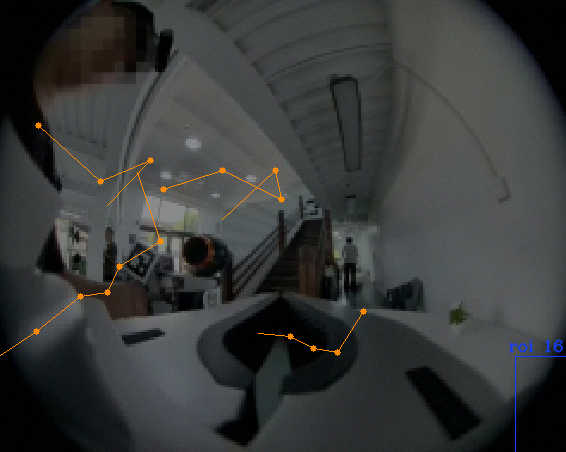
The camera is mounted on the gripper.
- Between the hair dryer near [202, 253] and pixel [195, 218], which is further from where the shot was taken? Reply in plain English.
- Pixel [195, 218] is the more distant one.
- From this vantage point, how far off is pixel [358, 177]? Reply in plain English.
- Maybe 8.1ft.
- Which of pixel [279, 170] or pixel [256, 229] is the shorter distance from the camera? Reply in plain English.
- That's pixel [256, 229].
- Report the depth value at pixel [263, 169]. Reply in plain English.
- It's roughly 21.0ft from the lens.
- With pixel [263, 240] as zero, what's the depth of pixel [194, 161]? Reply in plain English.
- Roughly 6.3ft farther from the camera.
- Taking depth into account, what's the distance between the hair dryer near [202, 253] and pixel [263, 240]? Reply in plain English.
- The distance is about 10.0ft.
